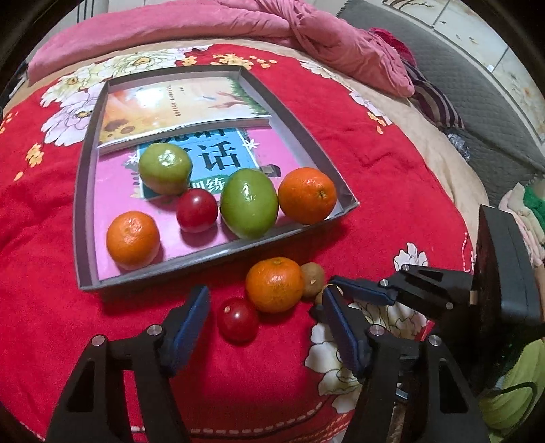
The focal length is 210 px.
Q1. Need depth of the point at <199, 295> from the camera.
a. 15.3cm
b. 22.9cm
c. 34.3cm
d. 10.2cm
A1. d.

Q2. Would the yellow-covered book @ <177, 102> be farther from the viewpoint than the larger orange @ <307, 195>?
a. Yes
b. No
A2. a.

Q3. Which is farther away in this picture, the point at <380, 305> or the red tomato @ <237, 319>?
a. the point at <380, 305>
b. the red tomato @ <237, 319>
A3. a.

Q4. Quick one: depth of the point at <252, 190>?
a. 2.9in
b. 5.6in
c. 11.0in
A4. b.

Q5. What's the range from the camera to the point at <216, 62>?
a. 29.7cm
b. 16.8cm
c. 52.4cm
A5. a.

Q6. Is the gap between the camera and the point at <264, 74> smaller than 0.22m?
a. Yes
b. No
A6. b.

